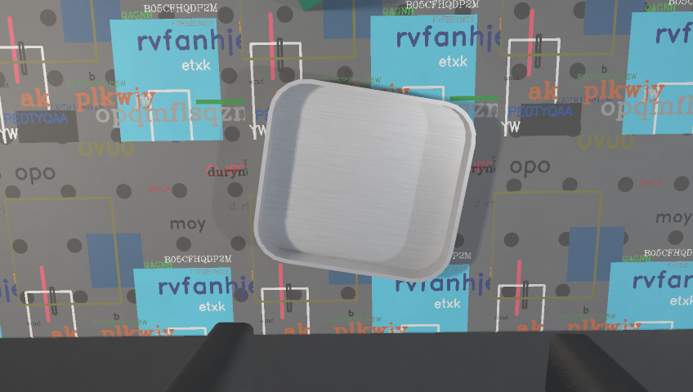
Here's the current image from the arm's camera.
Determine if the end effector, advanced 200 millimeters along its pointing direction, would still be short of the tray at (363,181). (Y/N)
Y
